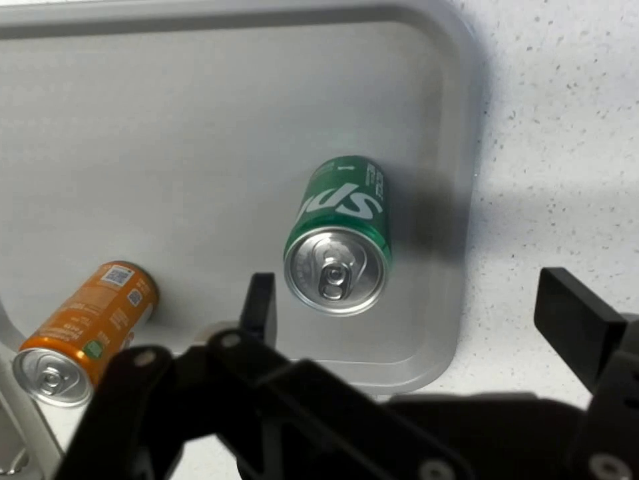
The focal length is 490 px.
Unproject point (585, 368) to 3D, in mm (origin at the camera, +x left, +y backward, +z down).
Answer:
(-72, -133, 35)

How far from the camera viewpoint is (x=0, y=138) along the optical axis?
0.36 meters

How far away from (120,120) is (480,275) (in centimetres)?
28.2

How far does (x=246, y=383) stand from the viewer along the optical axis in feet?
0.32

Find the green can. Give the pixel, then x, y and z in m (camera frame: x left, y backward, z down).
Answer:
(347, 194), at (-0.015, -0.257, -0.024)

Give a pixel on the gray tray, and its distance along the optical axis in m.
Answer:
[118,134], 0.342 m

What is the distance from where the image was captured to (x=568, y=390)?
0.40 meters

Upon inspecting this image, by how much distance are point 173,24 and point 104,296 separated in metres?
0.20

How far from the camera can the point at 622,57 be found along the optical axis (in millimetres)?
280

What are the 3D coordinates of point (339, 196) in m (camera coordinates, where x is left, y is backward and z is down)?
(-0.010, -0.252, -0.023)

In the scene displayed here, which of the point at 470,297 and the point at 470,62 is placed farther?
the point at 470,297

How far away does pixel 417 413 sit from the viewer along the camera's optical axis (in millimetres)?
92

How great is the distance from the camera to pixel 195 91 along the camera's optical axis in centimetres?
32.1

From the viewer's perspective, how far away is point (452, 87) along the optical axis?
29.4cm

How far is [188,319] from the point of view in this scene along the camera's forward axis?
0.42m

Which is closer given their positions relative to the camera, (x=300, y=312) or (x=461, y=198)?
(x=461, y=198)

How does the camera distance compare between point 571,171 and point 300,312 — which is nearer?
point 571,171

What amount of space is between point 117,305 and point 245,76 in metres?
0.19

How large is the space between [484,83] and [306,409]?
0.875ft
